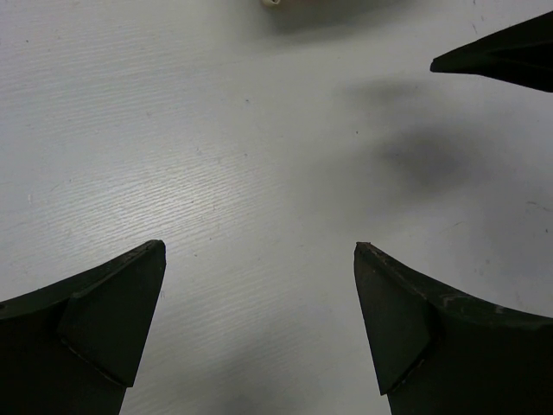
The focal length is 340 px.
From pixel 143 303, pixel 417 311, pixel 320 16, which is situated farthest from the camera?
pixel 320 16

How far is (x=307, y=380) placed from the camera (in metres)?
0.28

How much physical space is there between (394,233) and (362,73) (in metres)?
0.17

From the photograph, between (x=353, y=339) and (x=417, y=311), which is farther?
(x=353, y=339)

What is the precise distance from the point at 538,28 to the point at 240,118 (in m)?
0.22

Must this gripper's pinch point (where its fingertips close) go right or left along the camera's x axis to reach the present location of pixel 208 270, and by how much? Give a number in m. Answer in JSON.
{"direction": "left", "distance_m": 0.045}

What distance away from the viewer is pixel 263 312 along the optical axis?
283mm

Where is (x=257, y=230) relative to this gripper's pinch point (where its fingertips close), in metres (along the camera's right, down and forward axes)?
(-0.005, 0.000, 0.147)

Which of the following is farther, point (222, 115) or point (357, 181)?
point (357, 181)

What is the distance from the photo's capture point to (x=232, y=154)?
0.999 feet

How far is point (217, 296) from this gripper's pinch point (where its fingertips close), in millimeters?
142

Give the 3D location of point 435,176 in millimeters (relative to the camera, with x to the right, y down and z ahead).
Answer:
(178, -36, 361)

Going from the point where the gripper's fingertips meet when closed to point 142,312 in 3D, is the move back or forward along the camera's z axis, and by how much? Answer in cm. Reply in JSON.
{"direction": "back", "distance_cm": 2.5}

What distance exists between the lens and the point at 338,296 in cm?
30.4

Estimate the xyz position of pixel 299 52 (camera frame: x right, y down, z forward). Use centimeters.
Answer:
(3.0, -16.2, 34.6)

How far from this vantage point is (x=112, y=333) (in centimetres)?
10.2

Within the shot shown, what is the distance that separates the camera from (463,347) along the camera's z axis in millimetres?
64

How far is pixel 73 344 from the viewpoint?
0.08 m

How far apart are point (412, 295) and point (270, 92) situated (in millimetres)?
278

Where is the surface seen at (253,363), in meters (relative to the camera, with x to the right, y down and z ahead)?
(-0.013, 0.123, 0.273)

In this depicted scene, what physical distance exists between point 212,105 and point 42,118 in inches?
5.41

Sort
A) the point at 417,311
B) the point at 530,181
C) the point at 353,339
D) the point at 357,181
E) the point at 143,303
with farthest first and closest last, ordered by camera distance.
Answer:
the point at 530,181 → the point at 357,181 → the point at 353,339 → the point at 143,303 → the point at 417,311

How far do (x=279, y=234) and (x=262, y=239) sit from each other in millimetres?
16

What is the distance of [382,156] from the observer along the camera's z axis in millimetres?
347

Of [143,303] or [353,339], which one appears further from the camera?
[353,339]

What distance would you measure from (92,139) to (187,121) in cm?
7.8

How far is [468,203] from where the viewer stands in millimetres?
366
